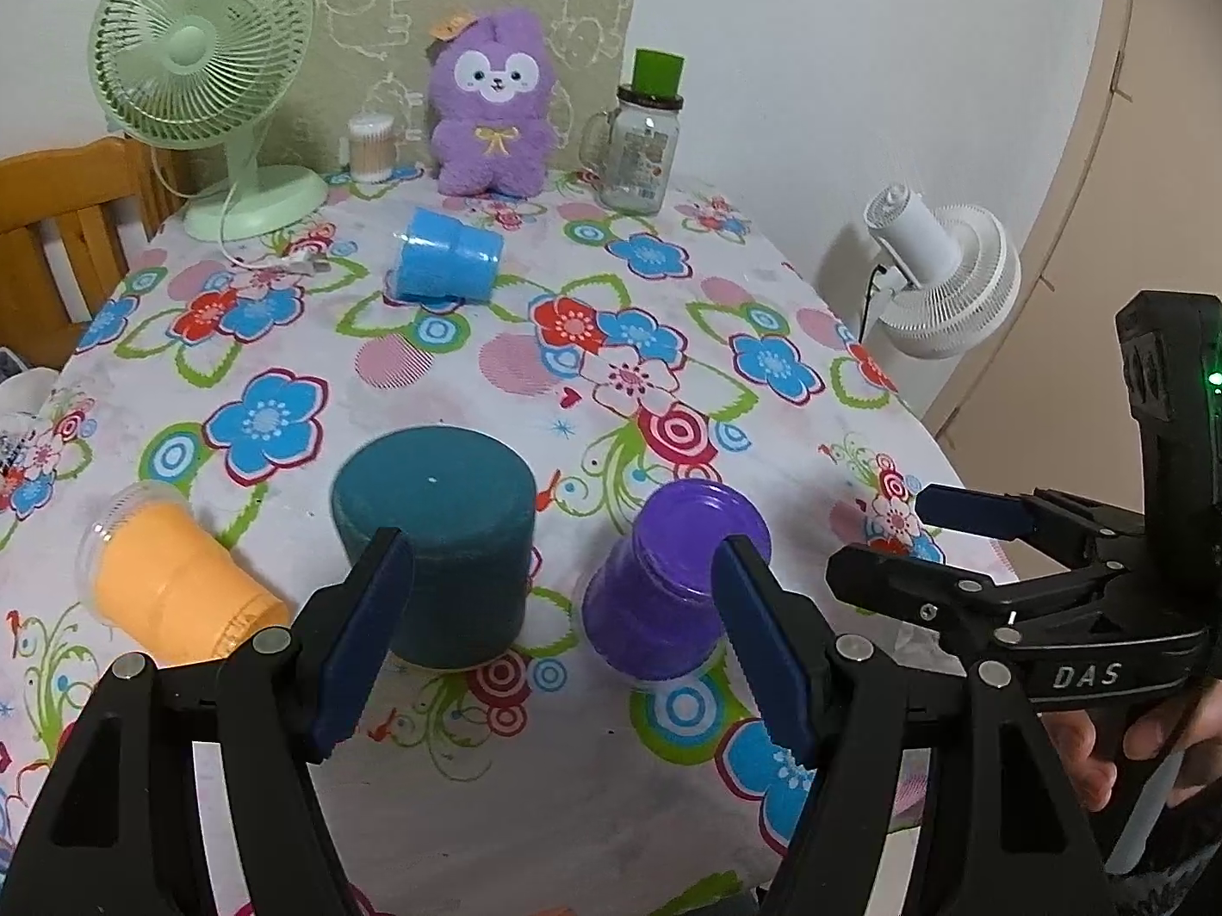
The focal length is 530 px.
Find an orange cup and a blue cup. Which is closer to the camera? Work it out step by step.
Orange cup: at (153, 572), depth ≈ 15.1 cm
Blue cup: at (449, 256), depth ≈ 36.3 cm
Depths: 15.1 < 36.3
Answer: orange cup
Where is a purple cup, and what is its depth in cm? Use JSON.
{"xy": [650, 618], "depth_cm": 18.1}
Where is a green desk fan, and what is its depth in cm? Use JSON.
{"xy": [201, 32], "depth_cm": 27.1}
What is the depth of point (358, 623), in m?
0.084
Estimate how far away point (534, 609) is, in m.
0.234
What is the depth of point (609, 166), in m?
0.539
